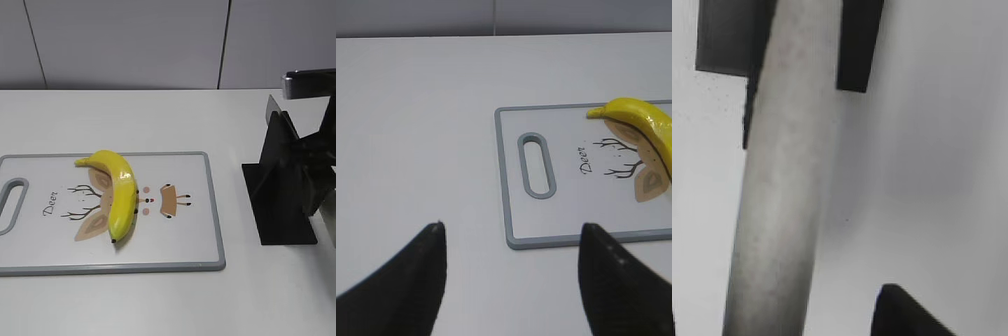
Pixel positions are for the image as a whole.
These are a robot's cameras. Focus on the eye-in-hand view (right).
How should I move — left/right, up/down — so the gripper aims at the knife handle at pixel (x=777, y=233)? Use millimeters. No need to be exact. Don't use digits. Answer: One millimetre right and twenty-nine millimetres up.
